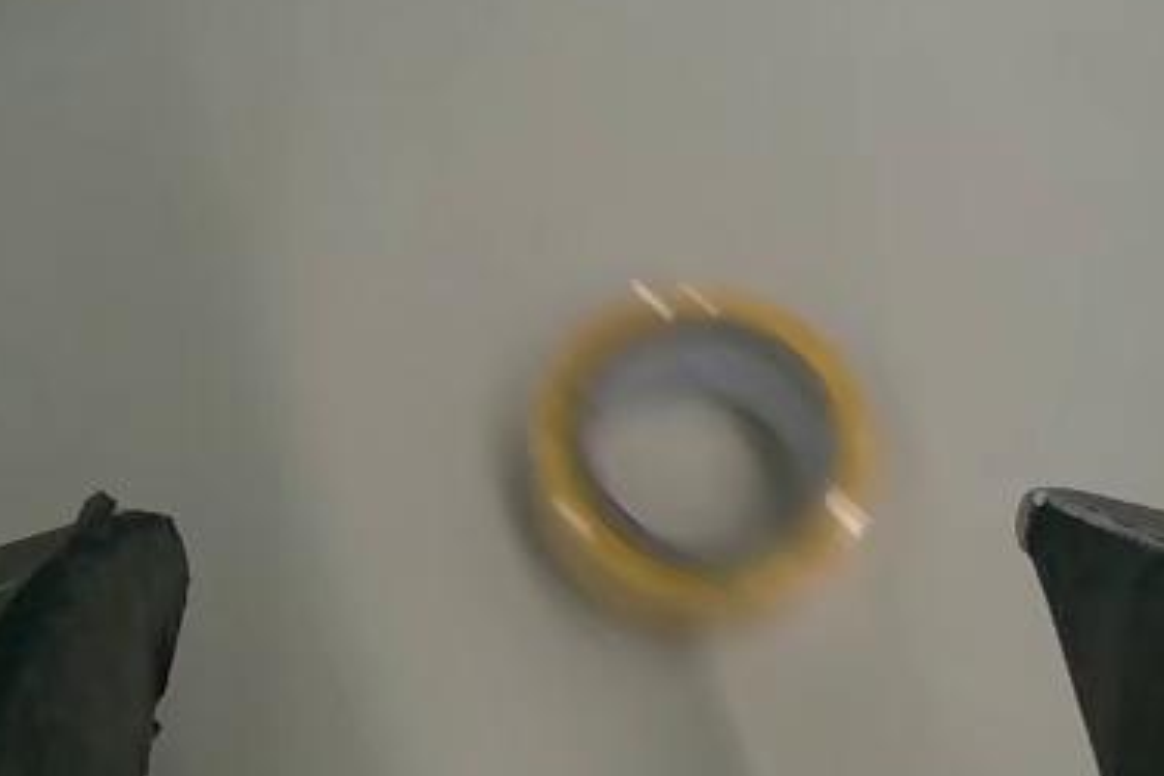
- How far away from the viewer does the roll sit? (Unit: centimeters)
- 16.4cm.
- The roll — how wide is it in reality? (Unit: centimeters)
- 4.5cm.
